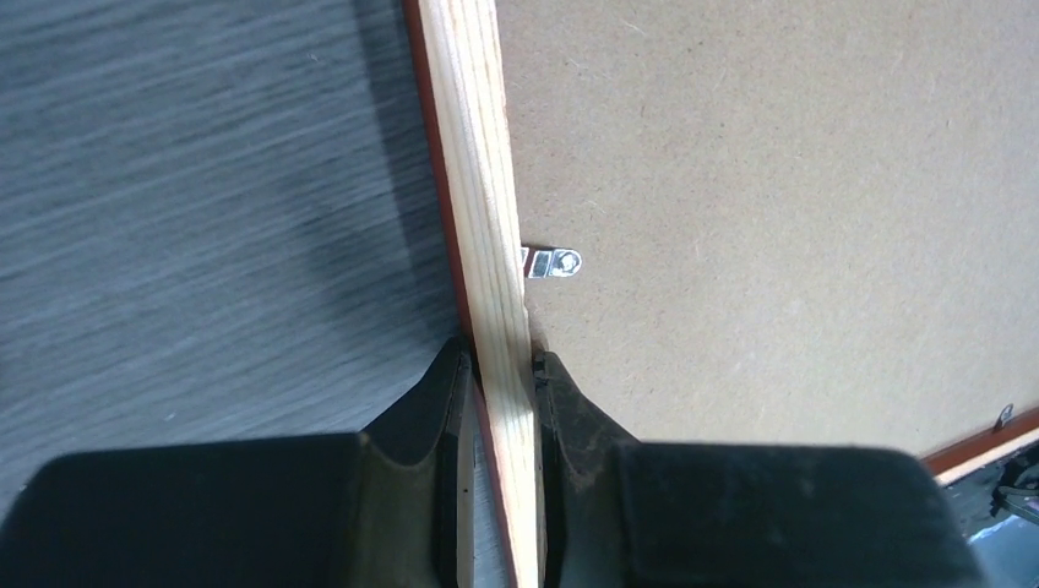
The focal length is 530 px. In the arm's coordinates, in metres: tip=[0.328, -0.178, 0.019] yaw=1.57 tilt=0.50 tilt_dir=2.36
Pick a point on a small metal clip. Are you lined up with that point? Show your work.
Small metal clip: pixel (547, 262)
Spot straight below the gripper: (508, 360)
Offset right in the picture ≈ 0.013 m
Offset up in the picture ≈ 0.026 m
Picture right, in the arm's axes = (cos(yaw), sin(yaw)) = (cos(1.57), sin(1.57)) = (0.001, 1.000)
Picture up, in the arm's axes = (-sin(yaw), cos(yaw)) = (-1.000, 0.001)
Move = offset right · picture right + offset up · picture up = 0.013 · (0.001, 1.000) + 0.026 · (-1.000, 0.001) = (-0.026, 0.013) m
New position = tip + move = (0.328, -0.178) + (-0.026, 0.013) = (0.302, -0.165) m
Length of the move = √((-0.026)² + 0.013²) = 0.029 m
Lined up (within 0.02 m)? 0.029 ≥ 0.02, so no
